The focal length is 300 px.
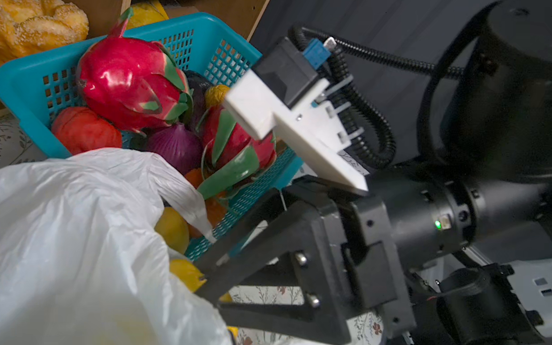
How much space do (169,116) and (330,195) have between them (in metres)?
0.22

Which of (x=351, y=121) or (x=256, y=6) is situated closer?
(x=351, y=121)

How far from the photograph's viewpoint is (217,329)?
86mm

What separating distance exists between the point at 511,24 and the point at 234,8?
21.10 inches

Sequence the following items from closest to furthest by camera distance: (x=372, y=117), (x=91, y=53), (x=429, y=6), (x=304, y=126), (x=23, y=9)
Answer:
(x=304, y=126), (x=372, y=117), (x=91, y=53), (x=23, y=9), (x=429, y=6)

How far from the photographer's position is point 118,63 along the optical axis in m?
0.26

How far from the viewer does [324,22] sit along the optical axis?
0.63m

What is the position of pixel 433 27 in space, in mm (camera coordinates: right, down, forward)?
(253, -227, 570)

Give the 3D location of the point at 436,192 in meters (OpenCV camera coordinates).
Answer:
(0.083, 0.010, 0.183)

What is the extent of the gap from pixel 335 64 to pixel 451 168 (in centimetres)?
8.4

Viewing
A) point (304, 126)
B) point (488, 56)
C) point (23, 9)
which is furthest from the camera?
point (23, 9)

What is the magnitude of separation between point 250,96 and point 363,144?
0.250ft

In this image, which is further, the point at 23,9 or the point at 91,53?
the point at 23,9

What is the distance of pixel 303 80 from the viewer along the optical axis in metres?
0.17

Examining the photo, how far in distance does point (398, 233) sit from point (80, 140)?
27.9cm

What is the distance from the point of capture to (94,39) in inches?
11.82

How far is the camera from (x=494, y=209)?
0.610ft

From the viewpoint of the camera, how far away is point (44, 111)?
0.28 metres

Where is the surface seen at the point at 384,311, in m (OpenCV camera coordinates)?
(0.048, 0.060, 0.151)

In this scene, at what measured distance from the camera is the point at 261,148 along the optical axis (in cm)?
35.0

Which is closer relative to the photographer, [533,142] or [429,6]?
[533,142]

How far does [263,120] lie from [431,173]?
9.9 cm

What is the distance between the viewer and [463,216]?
185 mm
